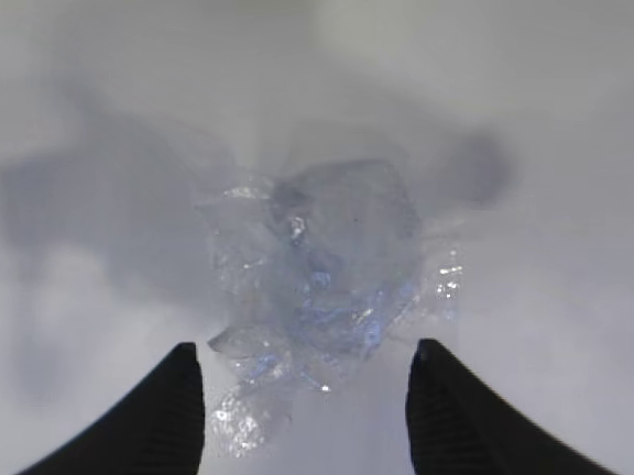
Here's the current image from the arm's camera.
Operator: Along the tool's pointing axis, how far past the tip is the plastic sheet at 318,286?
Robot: 5.5 cm.
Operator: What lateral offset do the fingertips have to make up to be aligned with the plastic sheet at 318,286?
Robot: Right 0.6 cm.
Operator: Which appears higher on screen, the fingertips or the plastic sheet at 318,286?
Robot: The plastic sheet at 318,286.
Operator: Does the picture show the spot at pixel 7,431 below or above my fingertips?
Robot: Below.
